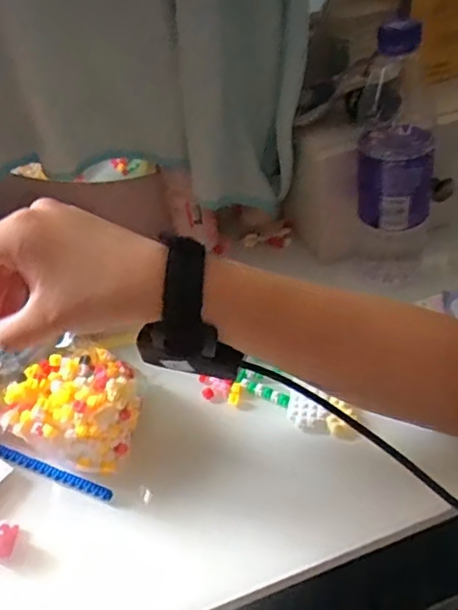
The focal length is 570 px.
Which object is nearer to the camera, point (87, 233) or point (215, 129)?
point (87, 233)

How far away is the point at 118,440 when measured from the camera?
1.323 feet

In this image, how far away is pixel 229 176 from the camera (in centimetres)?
55.0

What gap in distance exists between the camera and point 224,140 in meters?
0.53

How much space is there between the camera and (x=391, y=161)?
45.8cm

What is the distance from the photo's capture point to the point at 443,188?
52.8cm

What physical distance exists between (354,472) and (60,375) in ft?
0.72

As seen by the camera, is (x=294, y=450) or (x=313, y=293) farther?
(x=294, y=450)

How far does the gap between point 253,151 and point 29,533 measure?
36.3cm

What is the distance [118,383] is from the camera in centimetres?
40.6

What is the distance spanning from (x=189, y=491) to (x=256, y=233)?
0.28 m

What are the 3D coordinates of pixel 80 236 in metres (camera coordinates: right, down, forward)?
(-0.079, -0.037, 0.306)

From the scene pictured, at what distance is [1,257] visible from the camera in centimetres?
30.9

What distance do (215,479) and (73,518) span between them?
0.10 meters

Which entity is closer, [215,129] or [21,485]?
[21,485]

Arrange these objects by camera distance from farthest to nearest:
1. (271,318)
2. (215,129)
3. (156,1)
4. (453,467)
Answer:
(215,129), (156,1), (453,467), (271,318)

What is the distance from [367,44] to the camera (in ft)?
1.81

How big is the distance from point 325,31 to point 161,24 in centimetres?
18.4

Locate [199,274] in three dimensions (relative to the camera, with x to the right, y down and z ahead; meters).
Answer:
(-0.016, -0.017, 0.313)

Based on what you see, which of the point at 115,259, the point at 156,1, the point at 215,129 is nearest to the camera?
the point at 115,259

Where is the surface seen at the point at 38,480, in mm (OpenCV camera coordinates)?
(-135, 125, 419)

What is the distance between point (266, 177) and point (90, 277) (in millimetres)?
294

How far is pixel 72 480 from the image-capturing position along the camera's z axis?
41.5 cm
